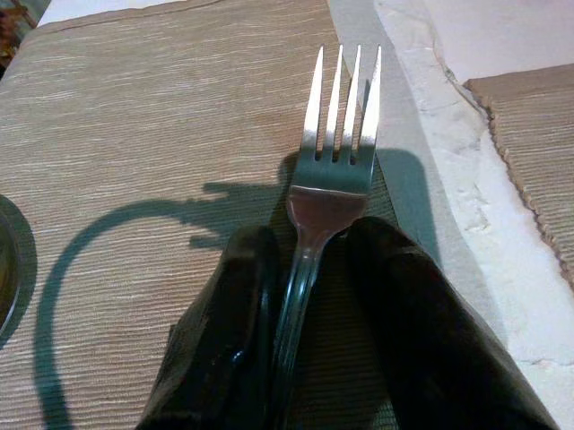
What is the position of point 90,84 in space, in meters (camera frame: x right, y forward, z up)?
(-0.087, 0.160, 0.056)

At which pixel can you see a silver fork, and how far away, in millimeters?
(336, 170), 120 millimeters

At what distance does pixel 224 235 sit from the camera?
110 millimetres

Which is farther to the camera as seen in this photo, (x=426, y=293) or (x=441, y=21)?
(x=441, y=21)

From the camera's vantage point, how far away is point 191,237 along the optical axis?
112 mm

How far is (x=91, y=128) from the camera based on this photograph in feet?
0.47

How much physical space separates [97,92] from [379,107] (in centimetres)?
12.0

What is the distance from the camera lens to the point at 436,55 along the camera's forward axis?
0.14m

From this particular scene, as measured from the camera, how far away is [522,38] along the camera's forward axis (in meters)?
0.14

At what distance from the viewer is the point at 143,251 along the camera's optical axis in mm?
112

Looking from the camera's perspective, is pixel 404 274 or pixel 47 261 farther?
pixel 47 261

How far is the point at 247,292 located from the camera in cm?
7.1

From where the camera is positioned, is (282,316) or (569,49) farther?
(569,49)

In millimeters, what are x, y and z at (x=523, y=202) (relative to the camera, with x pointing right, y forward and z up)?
(70, 105, 2)

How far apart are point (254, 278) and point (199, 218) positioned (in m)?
0.05

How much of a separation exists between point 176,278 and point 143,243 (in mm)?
17

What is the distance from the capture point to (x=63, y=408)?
3.59 inches
